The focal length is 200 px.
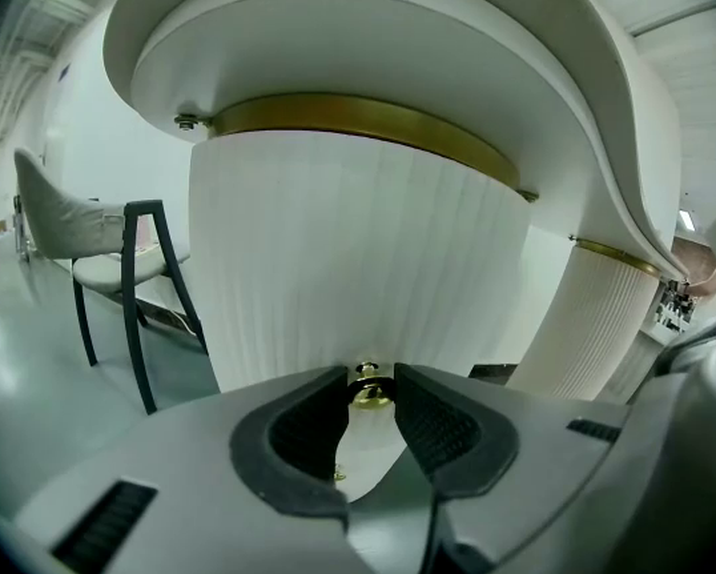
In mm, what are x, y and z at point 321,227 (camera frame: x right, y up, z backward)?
(-17, 27, -87)

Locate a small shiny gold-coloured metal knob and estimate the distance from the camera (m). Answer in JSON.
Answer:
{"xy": [371, 392], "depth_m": 0.103}

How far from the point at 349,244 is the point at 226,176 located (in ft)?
0.24

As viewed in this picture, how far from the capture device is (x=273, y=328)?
4.11 inches

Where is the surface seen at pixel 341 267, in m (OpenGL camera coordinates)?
(-0.008, 0.009, -0.094)

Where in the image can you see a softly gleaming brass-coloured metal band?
[371, 123]

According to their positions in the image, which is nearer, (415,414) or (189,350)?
(415,414)

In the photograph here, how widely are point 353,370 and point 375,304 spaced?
0.134 ft

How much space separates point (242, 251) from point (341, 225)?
0.05 meters

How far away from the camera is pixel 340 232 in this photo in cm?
8.8

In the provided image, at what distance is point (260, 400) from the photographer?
69 millimetres

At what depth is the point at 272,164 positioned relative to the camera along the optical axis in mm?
77

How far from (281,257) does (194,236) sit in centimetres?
6.5

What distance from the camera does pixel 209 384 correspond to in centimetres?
67.0

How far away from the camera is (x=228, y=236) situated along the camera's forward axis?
93 millimetres

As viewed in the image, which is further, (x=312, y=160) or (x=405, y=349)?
(x=405, y=349)

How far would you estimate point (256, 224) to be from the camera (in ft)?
0.29

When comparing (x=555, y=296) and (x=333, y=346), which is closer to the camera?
(x=333, y=346)

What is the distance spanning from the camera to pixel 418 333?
10.7 cm
